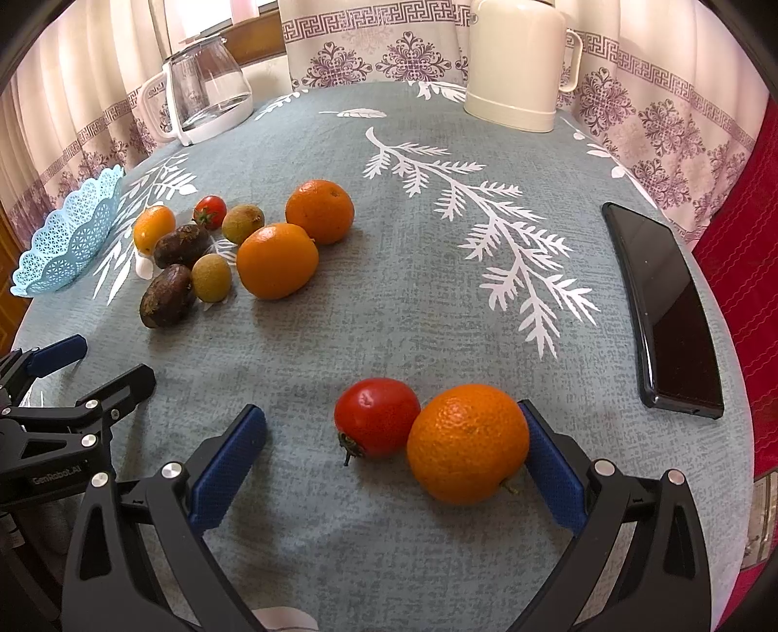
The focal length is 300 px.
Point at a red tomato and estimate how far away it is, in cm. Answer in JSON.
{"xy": [377, 417], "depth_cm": 9.0}
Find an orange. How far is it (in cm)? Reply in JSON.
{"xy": [466, 443], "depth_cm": 7.4}
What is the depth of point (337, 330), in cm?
13.4
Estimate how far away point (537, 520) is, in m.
0.079
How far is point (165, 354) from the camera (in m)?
0.131
